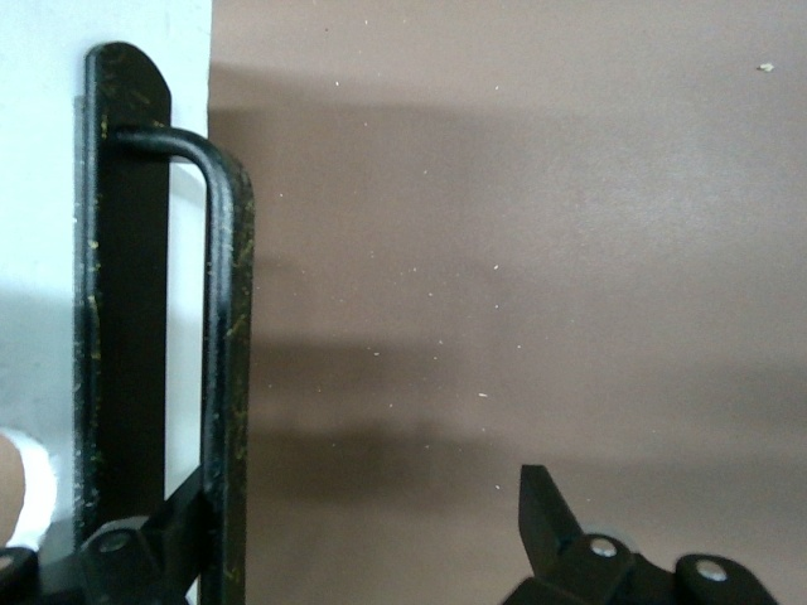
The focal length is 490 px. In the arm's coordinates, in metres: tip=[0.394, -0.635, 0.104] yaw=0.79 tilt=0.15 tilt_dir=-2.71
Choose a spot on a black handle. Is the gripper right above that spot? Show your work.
Black handle: pixel (227, 354)
Going straight down, the gripper lands at: (416, 410)
Gap right in the picture ≈ -0.025 m
Gap up in the picture ≈ 0.052 m
Picture right, in the arm's axes = (cos(yaw), sin(yaw)) = (cos(0.79), sin(0.79)) = (0.704, 0.710)
Picture up, in the arm's axes = (-sin(yaw), cos(yaw)) = (-0.710, 0.704)
Move = gap right × picture right + gap up × picture up = -0.025 × (0.704, 0.710) + 0.052 × (-0.710, 0.704) = (-0.055, 0.019) m
Goal = tip + move = (0.394, -0.635) + (-0.055, 0.019) = (0.339, -0.616) m
Distance to move = √((-0.055)² + 0.019²) = 0.058 m
Lined up (within 0.02 m)? 0.058 ≥ 0.02, so no
